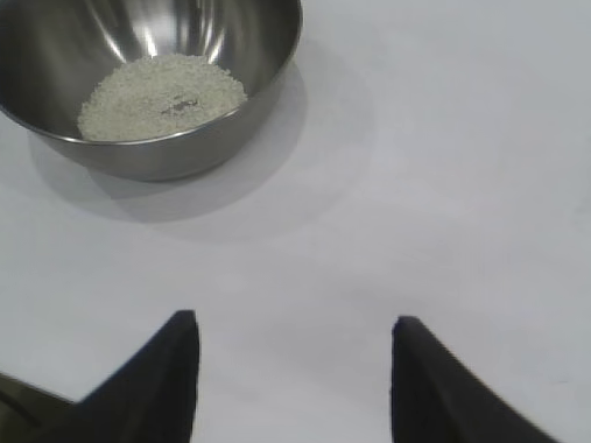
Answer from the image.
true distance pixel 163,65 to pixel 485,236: 8.0 in
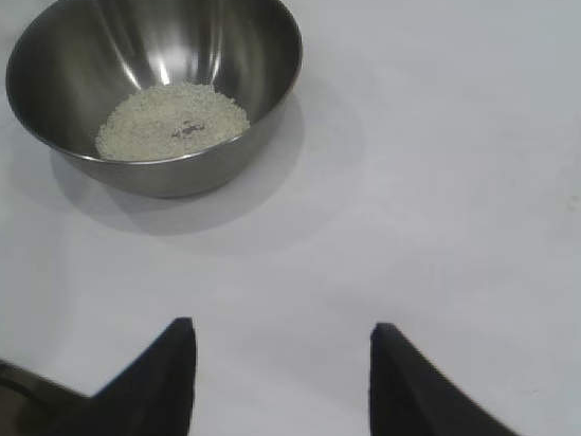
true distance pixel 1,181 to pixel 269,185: 6.2 in
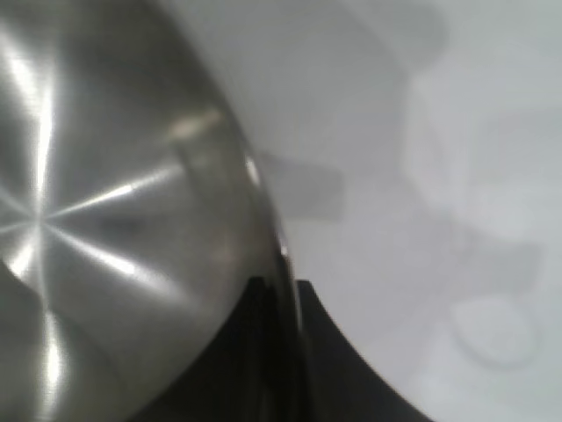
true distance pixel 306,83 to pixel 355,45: 0.6 in
